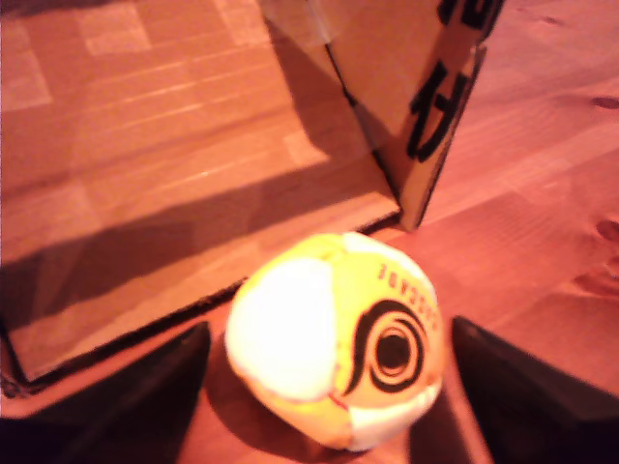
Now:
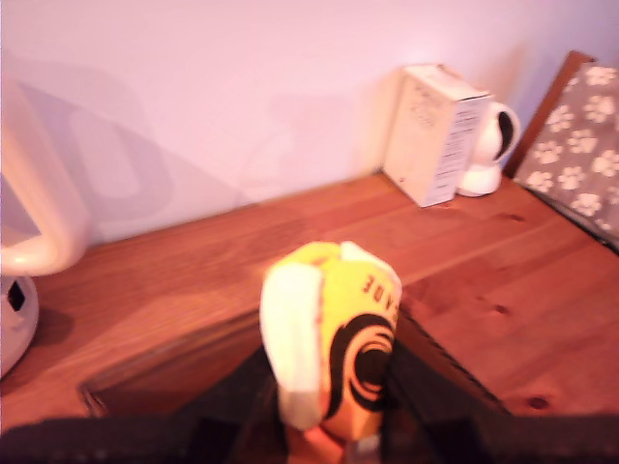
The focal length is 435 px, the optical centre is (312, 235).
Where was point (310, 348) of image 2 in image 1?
moved
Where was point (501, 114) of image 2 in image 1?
out of view
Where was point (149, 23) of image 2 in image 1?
out of view
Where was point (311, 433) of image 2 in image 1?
moved
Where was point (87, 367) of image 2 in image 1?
out of view
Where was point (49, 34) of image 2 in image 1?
out of view
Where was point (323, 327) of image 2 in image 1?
moved
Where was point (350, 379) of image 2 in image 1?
moved
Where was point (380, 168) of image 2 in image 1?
out of view
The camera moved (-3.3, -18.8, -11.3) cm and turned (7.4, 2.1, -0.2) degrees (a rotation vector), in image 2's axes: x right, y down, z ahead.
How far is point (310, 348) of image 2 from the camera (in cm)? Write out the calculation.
In image 1: it moved, so can't triangulate
Depth by eye ~ 8.6 cm
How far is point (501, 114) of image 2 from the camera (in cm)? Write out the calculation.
In image 1: out of view, so can't triangulate
Depth by eye ~ 54.1 cm
